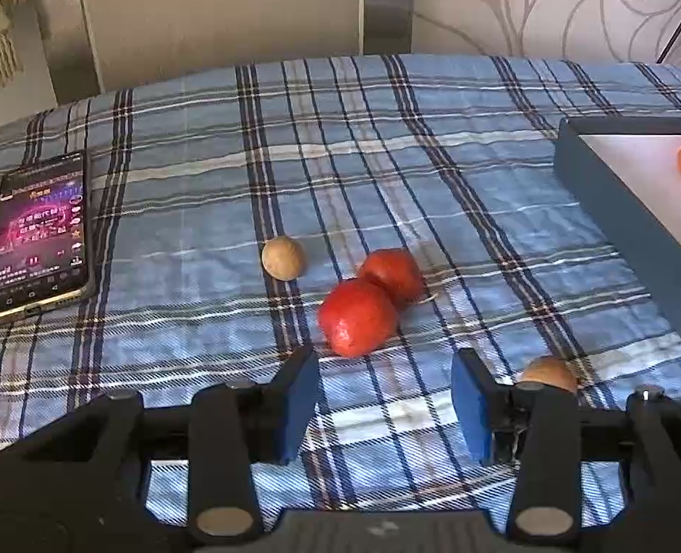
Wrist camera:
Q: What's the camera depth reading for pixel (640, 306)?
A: 0.265 m
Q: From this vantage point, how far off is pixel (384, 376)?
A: 0.243 m
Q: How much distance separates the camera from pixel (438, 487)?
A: 0.201 m
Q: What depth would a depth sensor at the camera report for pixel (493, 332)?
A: 0.258 m
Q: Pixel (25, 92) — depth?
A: 0.488 m
